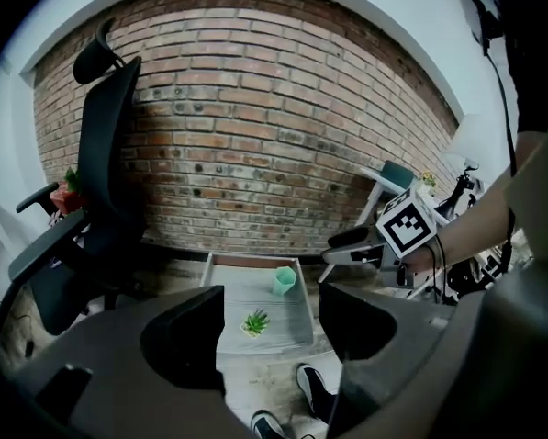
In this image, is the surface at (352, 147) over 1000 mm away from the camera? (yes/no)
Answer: no
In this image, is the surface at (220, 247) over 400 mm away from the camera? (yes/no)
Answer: yes
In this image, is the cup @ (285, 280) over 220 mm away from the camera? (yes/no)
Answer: yes
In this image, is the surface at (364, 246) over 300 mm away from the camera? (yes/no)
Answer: no
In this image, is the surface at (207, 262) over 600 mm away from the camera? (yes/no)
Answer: no
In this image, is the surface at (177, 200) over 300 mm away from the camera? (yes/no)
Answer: yes
